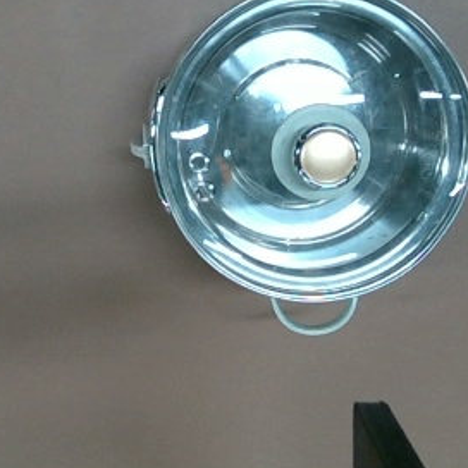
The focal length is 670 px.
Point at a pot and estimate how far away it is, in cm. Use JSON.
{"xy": [307, 148], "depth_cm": 45.0}
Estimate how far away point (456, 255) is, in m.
0.644
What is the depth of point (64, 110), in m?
0.626
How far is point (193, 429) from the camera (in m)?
0.671
